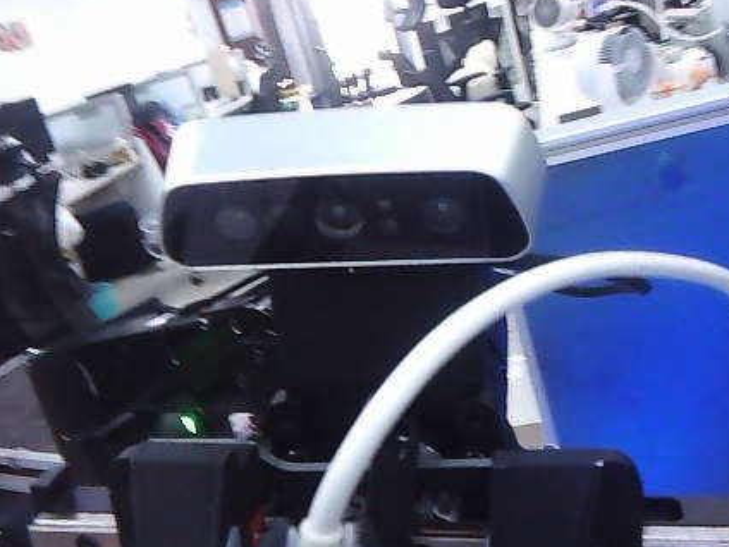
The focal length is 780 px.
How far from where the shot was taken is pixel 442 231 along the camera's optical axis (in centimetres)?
16.8

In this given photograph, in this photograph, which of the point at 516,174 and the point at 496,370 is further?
the point at 496,370

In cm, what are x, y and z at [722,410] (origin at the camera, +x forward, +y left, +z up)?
(61.9, -28.4, -10.8)

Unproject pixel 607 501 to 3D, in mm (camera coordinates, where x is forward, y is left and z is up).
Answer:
(147, -45, -42)

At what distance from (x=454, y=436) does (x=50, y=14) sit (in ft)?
17.06

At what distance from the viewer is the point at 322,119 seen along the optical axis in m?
0.16

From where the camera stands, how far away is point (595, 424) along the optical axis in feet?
2.13

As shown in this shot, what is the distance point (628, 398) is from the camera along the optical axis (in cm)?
63.2

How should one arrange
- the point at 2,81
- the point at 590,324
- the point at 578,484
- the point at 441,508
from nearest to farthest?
the point at 578,484
the point at 441,508
the point at 590,324
the point at 2,81

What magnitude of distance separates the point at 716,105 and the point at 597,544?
1.503 feet

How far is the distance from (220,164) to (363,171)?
29mm

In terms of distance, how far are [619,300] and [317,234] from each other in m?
0.48

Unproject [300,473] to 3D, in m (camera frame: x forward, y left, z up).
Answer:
(0.189, 0.015, -0.047)

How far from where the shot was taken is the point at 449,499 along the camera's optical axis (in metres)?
0.19

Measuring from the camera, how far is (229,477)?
0.18 meters

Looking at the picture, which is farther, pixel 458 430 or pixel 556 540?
pixel 458 430

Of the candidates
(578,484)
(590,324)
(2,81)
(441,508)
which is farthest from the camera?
(2,81)

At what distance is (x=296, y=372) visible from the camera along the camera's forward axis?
0.640ft

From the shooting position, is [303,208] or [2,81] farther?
[2,81]

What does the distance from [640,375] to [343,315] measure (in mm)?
488

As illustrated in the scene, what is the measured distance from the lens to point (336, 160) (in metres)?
0.16

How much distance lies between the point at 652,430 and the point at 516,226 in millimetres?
537

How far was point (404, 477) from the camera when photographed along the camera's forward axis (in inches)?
6.79
